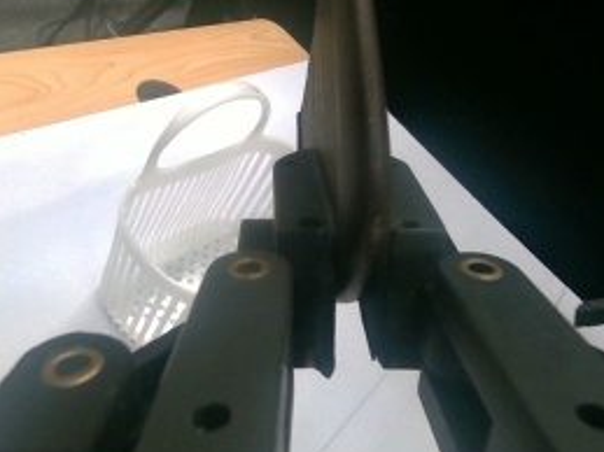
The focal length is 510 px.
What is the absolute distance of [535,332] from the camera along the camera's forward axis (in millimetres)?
65

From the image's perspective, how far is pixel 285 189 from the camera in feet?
0.331

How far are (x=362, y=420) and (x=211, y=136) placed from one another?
0.874ft

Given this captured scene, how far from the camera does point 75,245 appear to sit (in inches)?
12.79

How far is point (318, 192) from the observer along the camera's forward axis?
10.0 centimetres

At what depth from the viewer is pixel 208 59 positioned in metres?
0.554

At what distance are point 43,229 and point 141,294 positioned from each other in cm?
11.0

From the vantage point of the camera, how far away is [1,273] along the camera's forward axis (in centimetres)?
29.2

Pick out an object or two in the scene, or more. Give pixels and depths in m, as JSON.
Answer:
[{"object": "basket", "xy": [194, 196], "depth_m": 0.320}]

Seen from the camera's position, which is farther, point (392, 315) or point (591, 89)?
point (591, 89)

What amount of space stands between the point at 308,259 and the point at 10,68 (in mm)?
428

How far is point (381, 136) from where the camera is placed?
0.272 feet

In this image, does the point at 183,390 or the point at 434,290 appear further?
the point at 434,290

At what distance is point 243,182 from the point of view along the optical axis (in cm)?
35.2

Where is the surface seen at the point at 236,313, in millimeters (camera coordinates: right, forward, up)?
(-9, 70, -12)

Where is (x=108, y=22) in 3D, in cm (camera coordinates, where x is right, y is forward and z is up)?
(-60.4, 158.6, 63.6)

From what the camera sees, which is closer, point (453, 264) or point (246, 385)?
point (246, 385)

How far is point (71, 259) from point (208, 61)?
31.1cm
